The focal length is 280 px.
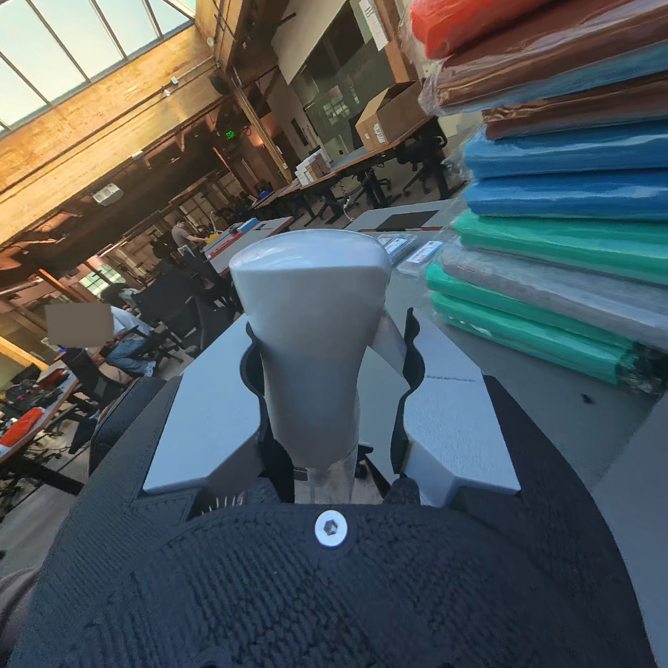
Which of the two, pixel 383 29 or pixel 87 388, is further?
pixel 383 29

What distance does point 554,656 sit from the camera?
0.123 feet

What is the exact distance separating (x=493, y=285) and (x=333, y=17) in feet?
23.09

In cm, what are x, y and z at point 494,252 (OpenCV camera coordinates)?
(19.0, -9.7, 33.3)

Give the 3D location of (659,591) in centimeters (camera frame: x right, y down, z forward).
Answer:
(17.7, 14.1, 15.3)

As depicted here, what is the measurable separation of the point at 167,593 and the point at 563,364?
0.44 metres

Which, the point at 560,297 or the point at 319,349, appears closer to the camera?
the point at 319,349

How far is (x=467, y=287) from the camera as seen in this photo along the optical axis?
0.39 meters

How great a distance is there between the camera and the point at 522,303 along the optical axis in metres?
0.33

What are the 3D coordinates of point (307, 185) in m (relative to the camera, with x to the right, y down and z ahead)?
(-0.409, -2.246, 4.252)

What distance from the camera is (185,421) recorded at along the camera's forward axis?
75 mm

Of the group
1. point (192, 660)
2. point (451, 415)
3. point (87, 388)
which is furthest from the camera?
point (87, 388)

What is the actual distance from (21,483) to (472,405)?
5518mm

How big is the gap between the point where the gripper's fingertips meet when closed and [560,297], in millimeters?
249

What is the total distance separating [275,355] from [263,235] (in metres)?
2.68

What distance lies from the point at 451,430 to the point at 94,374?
10.056 feet

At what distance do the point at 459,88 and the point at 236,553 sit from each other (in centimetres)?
29.7

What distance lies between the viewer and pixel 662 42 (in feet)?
0.43

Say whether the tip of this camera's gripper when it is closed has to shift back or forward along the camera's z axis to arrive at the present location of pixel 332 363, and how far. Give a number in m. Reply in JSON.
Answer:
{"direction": "back", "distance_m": 0.037}

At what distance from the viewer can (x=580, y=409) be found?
32.1cm

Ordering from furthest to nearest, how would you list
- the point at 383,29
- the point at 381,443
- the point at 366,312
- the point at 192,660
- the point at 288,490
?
the point at 383,29 > the point at 381,443 > the point at 288,490 > the point at 366,312 > the point at 192,660

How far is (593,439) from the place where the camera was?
0.970 feet

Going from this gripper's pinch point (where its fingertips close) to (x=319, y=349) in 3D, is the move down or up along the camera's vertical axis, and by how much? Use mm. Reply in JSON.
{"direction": "down", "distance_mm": 20}

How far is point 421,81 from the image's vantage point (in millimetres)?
2388

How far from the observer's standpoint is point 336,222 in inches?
185.48

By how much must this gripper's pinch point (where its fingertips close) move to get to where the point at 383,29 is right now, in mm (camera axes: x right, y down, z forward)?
(528, -3199, 2806)

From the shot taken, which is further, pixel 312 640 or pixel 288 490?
pixel 288 490
